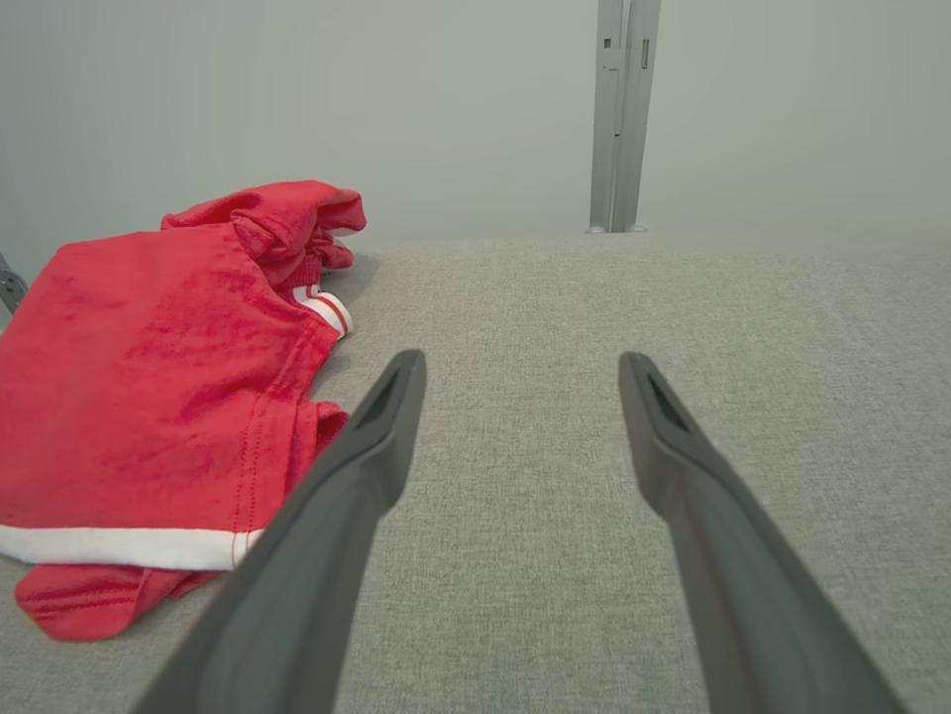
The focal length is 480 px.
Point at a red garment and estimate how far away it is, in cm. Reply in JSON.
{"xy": [117, 459], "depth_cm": 19.7}
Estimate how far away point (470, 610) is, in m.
0.179
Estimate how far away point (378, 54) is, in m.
0.639
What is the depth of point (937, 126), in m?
0.693
